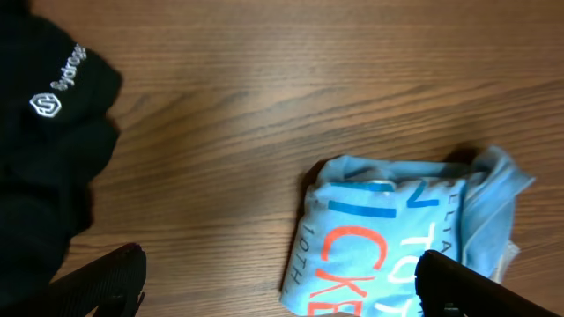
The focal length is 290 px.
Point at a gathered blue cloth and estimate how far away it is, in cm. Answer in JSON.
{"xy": [392, 210], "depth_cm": 22.8}
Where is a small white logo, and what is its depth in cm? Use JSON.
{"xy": [46, 102], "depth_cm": 19.7}
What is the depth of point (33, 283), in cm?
23.2
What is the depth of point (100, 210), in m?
0.254
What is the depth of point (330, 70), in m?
0.267
